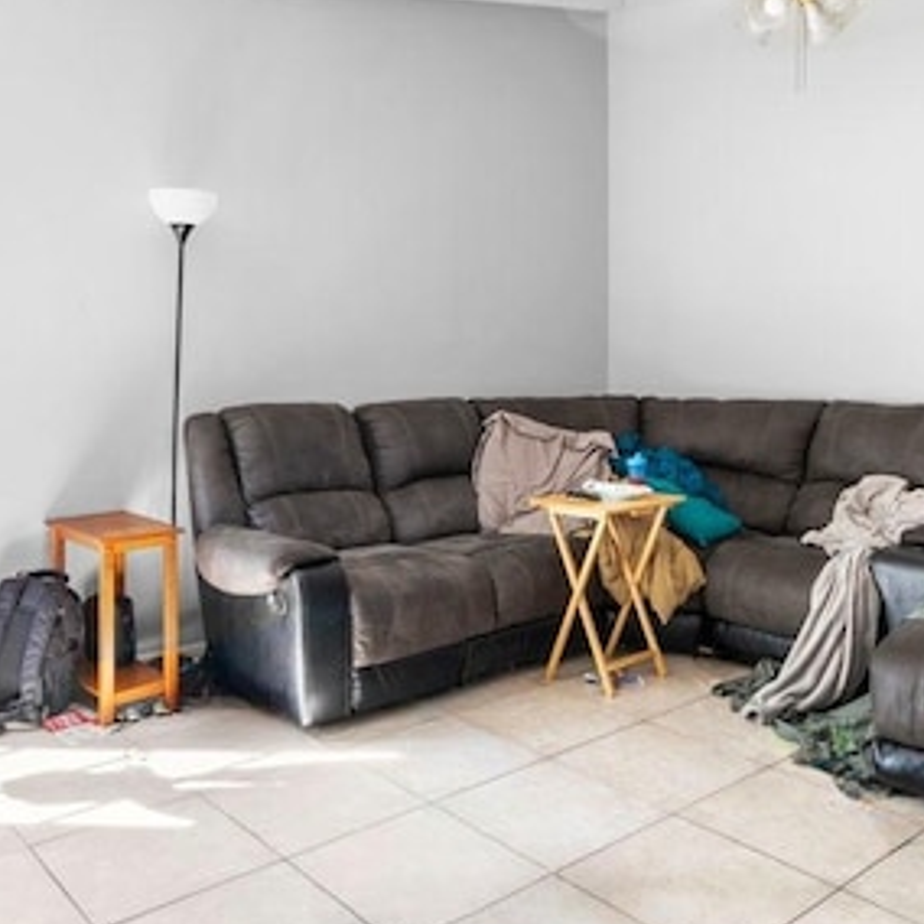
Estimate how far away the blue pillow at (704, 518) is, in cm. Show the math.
Edge pixels: (677, 499), (730, 539)
True size ≈ 26.3 cm
Apparent size = √((730 - 677)² + (539 - 499)²) = 66 px
Focal length ≈ 1040 px
Depth = focal length · true size / apparent size = 1040 · 26.3 / 66 = 414.4 cm
